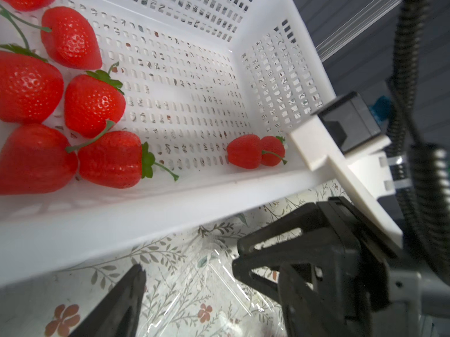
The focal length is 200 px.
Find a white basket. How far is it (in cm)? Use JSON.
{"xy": [222, 74], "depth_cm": 29.9}
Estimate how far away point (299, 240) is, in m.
0.126
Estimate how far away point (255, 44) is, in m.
0.301
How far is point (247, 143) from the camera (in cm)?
22.9
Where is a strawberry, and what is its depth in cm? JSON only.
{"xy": [34, 167], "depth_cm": 11.0}
